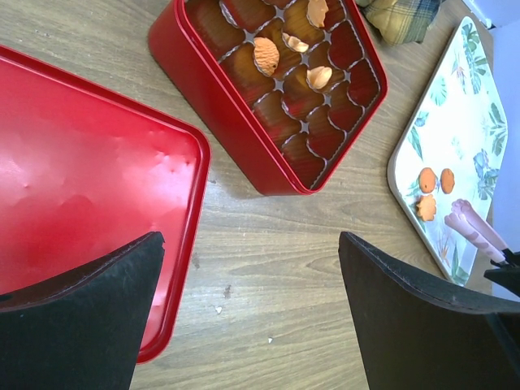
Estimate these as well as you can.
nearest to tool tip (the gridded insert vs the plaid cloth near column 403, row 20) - the gridded insert
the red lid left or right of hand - left
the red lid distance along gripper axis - 8 cm
